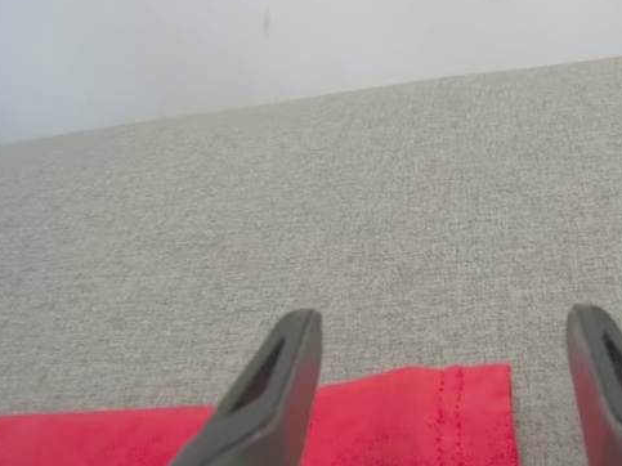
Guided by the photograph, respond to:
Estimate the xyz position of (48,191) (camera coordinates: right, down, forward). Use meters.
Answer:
(-0.127, -0.019, 0.355)

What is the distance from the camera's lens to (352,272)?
22.3cm

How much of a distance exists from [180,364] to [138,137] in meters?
0.22

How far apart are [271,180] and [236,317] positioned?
91 millimetres

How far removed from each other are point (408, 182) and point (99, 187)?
0.523 feet

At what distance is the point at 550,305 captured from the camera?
181 millimetres

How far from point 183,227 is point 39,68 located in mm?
397

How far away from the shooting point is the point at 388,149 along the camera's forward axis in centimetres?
29.5

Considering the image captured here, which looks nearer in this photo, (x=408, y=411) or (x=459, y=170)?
(x=408, y=411)

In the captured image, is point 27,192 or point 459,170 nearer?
point 459,170

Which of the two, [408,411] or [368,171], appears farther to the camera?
[368,171]

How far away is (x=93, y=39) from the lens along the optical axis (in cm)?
58.5

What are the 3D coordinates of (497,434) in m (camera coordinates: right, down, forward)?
(0.045, 0.049, 0.145)

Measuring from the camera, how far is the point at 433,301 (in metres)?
0.20

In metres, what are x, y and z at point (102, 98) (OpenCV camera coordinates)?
(-0.172, -0.113, 0.613)

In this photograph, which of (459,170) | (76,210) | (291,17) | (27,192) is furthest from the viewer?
(291,17)

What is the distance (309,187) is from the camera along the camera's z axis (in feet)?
0.92

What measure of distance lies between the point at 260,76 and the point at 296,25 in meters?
0.06

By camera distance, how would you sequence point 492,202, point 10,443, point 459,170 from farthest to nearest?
1. point 459,170
2. point 492,202
3. point 10,443

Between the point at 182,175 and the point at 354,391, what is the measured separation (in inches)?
7.45

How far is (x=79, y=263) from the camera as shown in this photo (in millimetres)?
278

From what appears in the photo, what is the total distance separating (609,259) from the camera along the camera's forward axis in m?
0.19

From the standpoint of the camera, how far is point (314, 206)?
265 millimetres
